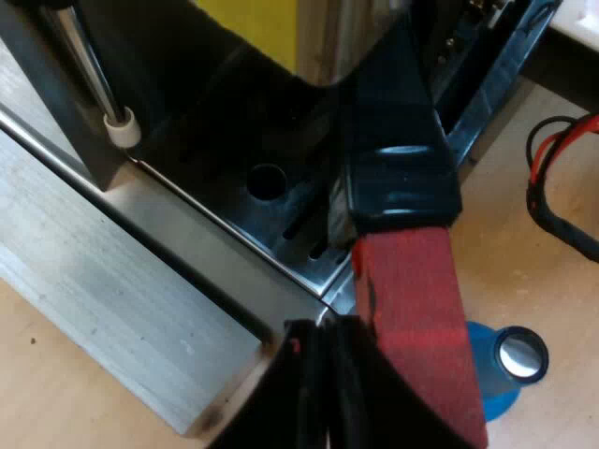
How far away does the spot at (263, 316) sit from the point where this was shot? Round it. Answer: Roughly 25 cm
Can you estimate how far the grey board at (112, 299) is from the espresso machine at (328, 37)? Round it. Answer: Roughly 20 cm
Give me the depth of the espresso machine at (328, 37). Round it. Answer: Roughly 8 cm
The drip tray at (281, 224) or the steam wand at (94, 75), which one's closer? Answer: The steam wand
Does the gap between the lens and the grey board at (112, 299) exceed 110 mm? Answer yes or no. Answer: Yes
